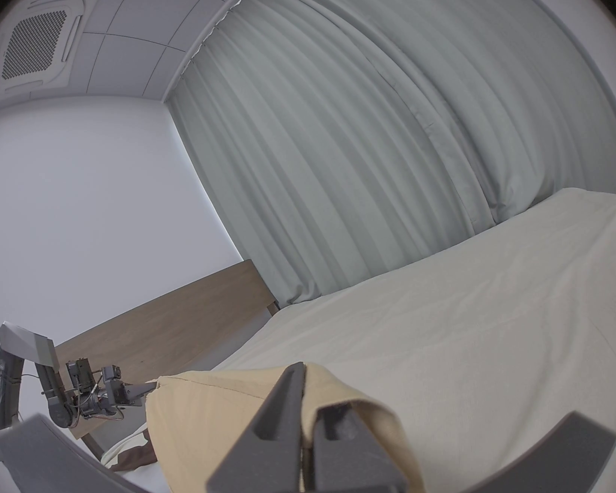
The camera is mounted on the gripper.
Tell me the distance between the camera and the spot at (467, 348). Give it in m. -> 0.28
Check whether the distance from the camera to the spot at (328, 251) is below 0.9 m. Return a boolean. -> false
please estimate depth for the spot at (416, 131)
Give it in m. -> 0.81
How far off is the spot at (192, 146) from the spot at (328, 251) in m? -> 1.49
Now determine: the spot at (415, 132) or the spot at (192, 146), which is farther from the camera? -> spot at (192, 146)
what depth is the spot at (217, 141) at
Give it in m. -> 1.35
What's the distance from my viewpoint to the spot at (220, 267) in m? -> 1.35
